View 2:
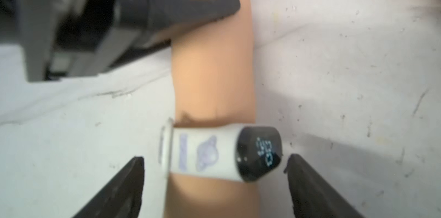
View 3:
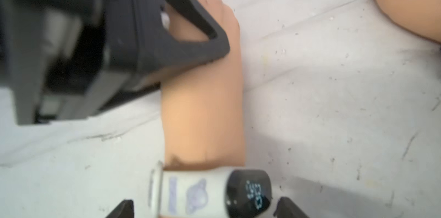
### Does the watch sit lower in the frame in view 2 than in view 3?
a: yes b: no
b

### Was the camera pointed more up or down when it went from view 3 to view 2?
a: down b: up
a

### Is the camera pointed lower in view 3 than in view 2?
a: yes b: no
b

